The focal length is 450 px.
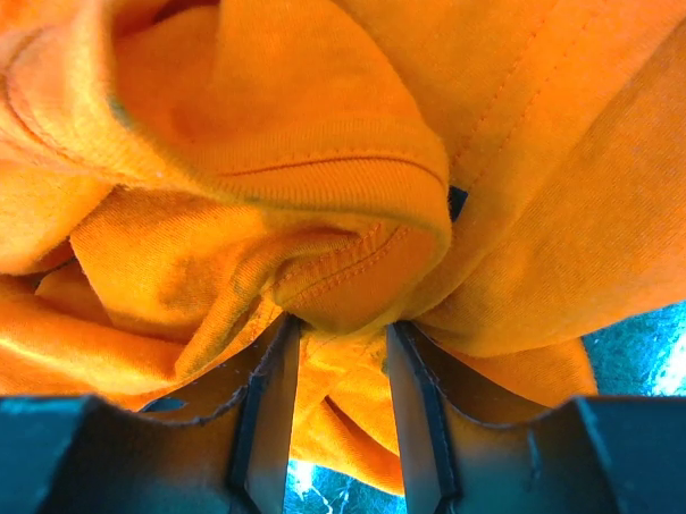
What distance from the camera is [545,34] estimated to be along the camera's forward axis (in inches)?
3.70

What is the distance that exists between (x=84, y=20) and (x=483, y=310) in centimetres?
10.7

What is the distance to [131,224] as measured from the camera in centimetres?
11.2

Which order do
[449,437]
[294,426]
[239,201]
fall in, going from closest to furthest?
[449,437] < [239,201] < [294,426]

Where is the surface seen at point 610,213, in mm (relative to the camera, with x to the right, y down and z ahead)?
(63, -10, 104)

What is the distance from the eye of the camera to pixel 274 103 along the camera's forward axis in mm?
92

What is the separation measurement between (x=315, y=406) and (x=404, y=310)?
0.057m

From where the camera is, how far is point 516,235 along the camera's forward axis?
112 mm

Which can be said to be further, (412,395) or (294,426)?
(294,426)

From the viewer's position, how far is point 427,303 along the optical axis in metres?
0.120

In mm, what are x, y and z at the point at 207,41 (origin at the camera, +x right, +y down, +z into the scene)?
(-28, -45, 92)

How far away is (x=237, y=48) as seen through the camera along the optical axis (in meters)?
0.090

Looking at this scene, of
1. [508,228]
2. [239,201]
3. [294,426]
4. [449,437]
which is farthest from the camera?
[294,426]

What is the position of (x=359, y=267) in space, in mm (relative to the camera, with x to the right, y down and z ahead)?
(4, 2, 107)

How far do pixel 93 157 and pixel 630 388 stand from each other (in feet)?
0.502

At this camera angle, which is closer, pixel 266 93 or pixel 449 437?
pixel 449 437

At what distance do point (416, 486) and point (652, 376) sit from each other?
0.085m

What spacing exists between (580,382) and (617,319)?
0.084 feet

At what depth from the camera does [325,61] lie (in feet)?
0.301

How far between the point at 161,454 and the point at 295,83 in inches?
2.88

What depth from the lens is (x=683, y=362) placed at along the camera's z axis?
123mm

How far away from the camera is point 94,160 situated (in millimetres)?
81

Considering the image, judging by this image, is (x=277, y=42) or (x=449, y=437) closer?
(x=449, y=437)
